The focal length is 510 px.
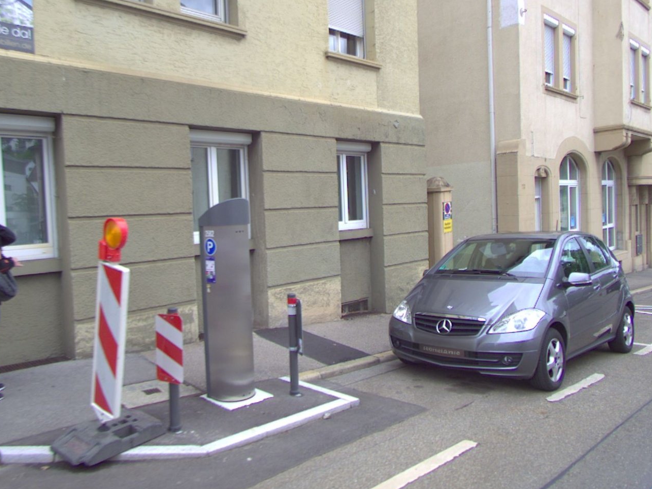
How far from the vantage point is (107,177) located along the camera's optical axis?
536 cm

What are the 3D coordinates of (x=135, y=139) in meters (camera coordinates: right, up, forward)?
(-2.16, 1.15, 5.56)

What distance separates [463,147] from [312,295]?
8.40 metres

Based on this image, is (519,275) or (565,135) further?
(565,135)

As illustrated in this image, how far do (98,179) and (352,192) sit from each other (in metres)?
5.39

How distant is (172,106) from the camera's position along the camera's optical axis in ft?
19.4

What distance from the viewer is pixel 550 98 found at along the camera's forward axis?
14.6 metres

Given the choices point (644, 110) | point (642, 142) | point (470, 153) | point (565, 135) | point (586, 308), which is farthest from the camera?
point (642, 142)

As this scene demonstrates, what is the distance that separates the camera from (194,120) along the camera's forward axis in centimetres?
613

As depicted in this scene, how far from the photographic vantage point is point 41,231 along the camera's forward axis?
5.40 m

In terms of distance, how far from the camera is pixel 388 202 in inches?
361

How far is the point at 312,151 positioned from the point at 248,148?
1015 millimetres

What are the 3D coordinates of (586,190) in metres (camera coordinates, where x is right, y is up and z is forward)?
(8.09, 1.65, 17.27)

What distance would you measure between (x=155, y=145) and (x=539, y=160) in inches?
441

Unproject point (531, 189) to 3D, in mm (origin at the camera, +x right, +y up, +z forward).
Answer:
(5146, 1352, 13734)

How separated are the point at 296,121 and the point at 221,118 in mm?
1367

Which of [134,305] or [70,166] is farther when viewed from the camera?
[134,305]

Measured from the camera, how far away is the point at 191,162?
20.1ft

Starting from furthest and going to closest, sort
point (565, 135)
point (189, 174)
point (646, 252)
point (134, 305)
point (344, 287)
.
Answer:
point (646, 252) → point (565, 135) → point (344, 287) → point (189, 174) → point (134, 305)

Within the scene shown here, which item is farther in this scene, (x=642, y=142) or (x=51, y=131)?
(x=642, y=142)

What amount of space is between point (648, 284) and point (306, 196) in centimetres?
1241

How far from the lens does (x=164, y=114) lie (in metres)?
5.84

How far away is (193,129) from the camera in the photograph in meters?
6.40
